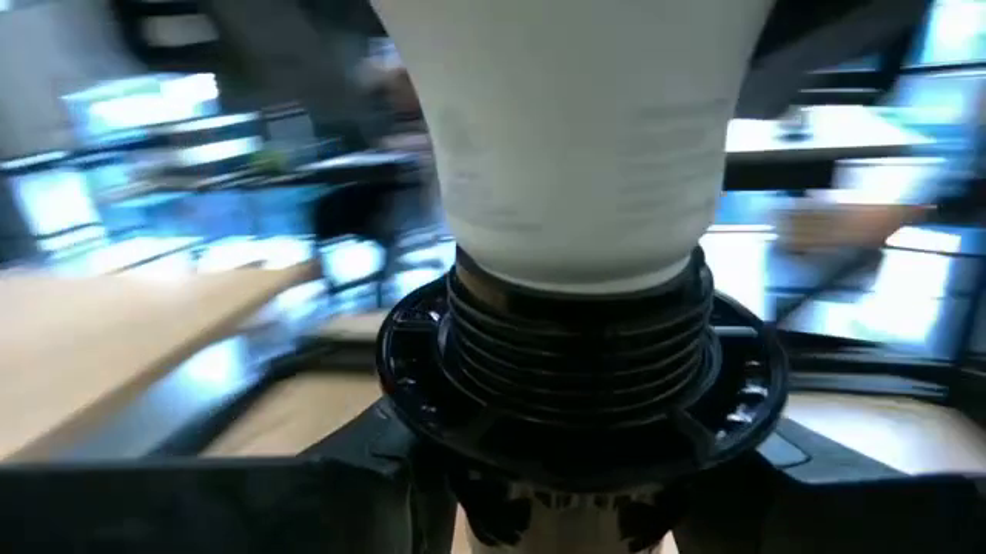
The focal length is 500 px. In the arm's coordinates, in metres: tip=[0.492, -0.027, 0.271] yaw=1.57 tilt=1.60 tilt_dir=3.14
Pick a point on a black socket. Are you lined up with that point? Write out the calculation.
Black socket: at (576, 377)
Going straight down, the gripper lands: below the picture
Error right in the picture ≈ 0.002 m
Error up in the picture ≈ -0.041 m (measured in the arm's xy plane; from this camera angle, the point appears above the landing spot)
Picture right, in the arm's axes = (cos(yaw), sin(yaw)) = (cos(1.57), sin(1.57)) = (0.001, 1.000)
Picture up, in the arm's axes = (-sin(yaw), cos(yaw)) = (-1.000, 0.001)
Move = error right × picture right + error up × picture up = 0.002 × (0.001, 1.000) + (-0.041) × (-1.000, 0.001) = (0.041, 0.002) m
Target = tip + move = (0.492, -0.027) + (0.041, 0.002) = (0.533, -0.025) m
Length of the move = √(0.041² + 0.002²) = 0.041 m
Lined up (within 0.02 m)? 0.041 ≥ 0.02, so no
